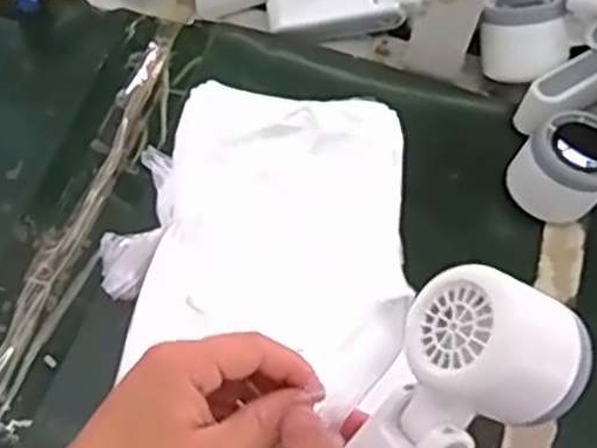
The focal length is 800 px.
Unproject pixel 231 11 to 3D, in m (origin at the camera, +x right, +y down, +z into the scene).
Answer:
(-0.057, -0.175, 0.653)

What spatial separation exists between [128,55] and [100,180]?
4.93 inches

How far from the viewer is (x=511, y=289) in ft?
1.127

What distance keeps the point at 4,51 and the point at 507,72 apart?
0.389 meters

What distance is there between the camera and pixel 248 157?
52.3 cm

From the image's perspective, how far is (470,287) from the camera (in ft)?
1.149

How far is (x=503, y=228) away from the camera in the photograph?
0.573m

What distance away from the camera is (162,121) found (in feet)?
1.938

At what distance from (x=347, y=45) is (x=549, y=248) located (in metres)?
0.215

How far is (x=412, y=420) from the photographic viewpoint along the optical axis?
36.9 centimetres

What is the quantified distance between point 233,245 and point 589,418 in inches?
9.32

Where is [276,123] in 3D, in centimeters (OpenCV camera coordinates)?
(-1.7, -6.7, 53.3)

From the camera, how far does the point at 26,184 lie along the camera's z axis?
1.861 feet

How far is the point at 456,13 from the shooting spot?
57.6 cm

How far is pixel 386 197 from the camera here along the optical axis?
525 millimetres

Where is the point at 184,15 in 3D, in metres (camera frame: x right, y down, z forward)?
(-0.097, -0.175, 0.660)
